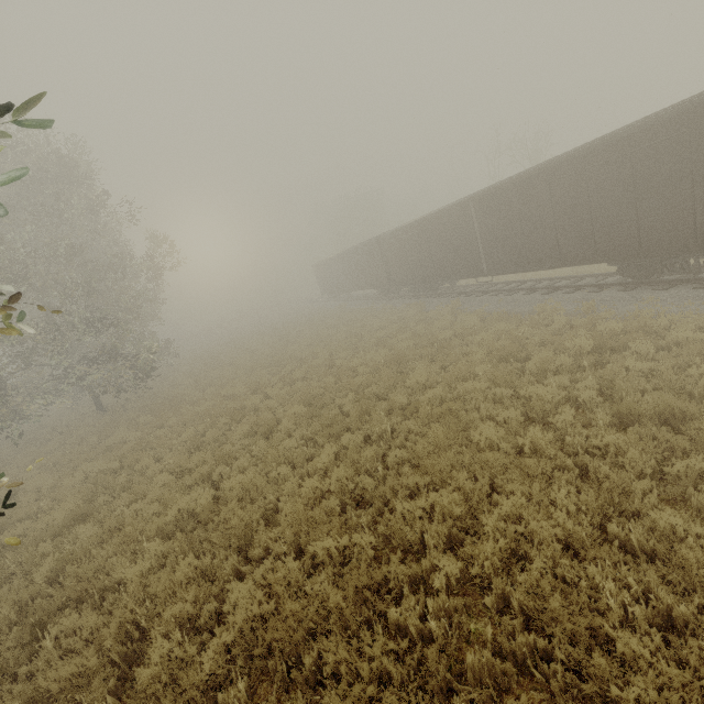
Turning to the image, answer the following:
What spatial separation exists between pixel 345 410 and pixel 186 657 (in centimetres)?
672

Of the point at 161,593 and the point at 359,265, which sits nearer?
the point at 161,593

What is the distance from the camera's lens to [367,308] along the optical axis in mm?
28062

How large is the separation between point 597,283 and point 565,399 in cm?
776

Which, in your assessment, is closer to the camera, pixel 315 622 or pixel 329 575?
pixel 315 622

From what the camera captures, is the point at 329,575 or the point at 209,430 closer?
the point at 329,575

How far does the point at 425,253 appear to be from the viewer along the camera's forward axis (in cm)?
2066

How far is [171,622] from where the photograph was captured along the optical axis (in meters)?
4.71

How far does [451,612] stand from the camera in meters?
4.17

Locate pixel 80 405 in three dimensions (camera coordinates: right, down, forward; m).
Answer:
(-20.16, 3.97, 26.17)

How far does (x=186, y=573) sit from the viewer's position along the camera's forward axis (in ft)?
18.4

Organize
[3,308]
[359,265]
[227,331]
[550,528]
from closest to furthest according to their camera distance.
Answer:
[3,308] → [550,528] → [359,265] → [227,331]

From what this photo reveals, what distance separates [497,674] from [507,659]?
199mm

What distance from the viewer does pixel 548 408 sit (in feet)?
23.7

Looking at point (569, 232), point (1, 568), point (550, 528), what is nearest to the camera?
point (550, 528)

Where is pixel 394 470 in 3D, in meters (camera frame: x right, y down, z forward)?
(0.85, 2.37, 7.07)

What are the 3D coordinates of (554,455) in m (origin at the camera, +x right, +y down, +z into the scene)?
(3.33, 1.71, 5.78)

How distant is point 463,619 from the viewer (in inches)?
160

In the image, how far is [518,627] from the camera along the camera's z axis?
374 centimetres

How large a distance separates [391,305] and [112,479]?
19770 millimetres

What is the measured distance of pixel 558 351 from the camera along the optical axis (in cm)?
971

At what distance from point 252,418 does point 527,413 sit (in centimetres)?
807
